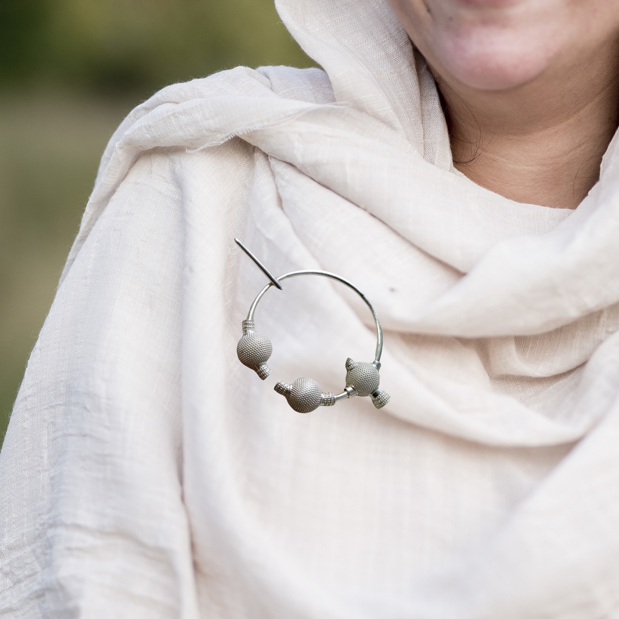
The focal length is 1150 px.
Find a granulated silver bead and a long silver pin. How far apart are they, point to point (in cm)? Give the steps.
Granulated silver bead: pixel (301, 394), depth ~ 70.4 cm
Long silver pin: pixel (259, 265), depth ~ 73.1 cm
Offset across the image ~ 8.5 cm
Depth offset = 73.1 - 70.4 = 2.7 cm
Straight-line distance = sqrt(offset across the image**2 + depth offset**2) = sqrt(8.5**2 + 2.7**2) = 8.9 cm
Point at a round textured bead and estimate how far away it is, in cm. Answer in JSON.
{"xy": [255, 352], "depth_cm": 72.0}
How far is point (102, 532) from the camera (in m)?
0.730
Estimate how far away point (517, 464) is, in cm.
74.0
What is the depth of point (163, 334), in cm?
78.9
